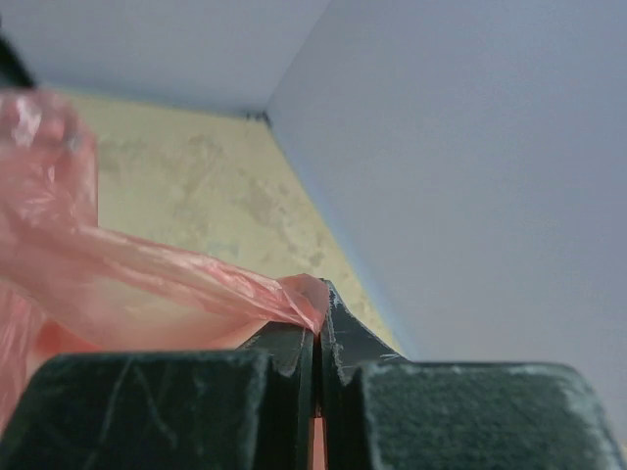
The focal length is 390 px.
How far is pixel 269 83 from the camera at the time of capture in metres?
0.955

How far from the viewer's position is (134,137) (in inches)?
25.37

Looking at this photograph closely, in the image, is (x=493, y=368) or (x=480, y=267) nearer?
(x=493, y=368)

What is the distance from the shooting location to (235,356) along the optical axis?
0.034 metres

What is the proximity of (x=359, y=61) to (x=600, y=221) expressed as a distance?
53.4cm

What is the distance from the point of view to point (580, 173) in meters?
0.550

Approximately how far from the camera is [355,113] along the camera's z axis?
81.1 centimetres

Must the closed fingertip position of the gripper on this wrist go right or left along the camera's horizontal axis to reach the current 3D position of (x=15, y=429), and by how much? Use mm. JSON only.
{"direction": "left", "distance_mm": 23}

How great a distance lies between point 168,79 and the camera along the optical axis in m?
0.808

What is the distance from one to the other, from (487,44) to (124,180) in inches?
24.18

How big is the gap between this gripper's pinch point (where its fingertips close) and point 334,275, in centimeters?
58.0

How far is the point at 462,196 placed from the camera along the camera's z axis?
67.0 centimetres

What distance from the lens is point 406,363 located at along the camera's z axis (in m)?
0.034

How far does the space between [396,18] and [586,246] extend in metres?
0.525

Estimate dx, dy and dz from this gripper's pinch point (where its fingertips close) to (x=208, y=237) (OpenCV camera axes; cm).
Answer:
(-17.8, -2.4, 46.2)

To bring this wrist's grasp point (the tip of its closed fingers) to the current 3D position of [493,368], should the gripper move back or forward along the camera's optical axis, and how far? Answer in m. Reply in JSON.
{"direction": "back", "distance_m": 0.116}

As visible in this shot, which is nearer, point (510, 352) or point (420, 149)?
point (510, 352)

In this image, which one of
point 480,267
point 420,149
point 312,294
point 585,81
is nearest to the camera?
point 312,294

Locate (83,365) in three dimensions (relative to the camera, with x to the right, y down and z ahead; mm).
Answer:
(-21, 11, 33)

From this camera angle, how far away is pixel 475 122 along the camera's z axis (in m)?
0.644

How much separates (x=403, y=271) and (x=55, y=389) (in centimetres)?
75.8

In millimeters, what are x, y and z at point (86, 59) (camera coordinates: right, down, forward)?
(-428, -331, 694)

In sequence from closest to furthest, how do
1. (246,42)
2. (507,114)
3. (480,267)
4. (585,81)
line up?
(585,81), (507,114), (480,267), (246,42)

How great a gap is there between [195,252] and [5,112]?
0.415 meters

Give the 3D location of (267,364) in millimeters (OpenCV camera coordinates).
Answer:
(-5, 12, 38)

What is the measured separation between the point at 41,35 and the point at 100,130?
0.196m

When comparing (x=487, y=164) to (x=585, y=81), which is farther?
(x=487, y=164)
